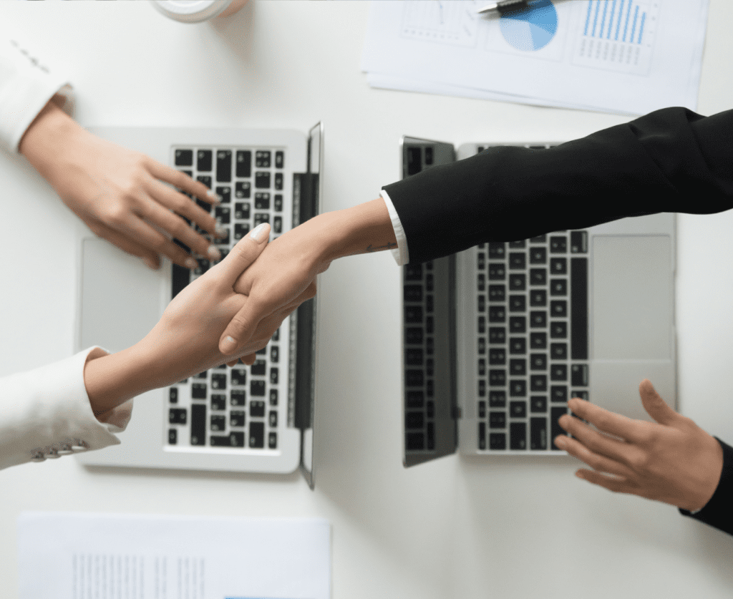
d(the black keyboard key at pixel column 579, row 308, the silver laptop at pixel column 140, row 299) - 0.420 meters.
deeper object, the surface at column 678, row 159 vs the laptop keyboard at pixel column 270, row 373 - The laptop keyboard at pixel column 270, row 373.
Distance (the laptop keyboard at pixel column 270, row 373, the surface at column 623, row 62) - 0.450 meters.
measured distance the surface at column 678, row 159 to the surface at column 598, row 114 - 0.171 meters.
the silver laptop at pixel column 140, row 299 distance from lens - 0.659 meters.
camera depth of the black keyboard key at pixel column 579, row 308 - 0.642 meters.
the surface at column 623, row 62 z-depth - 0.649 meters.
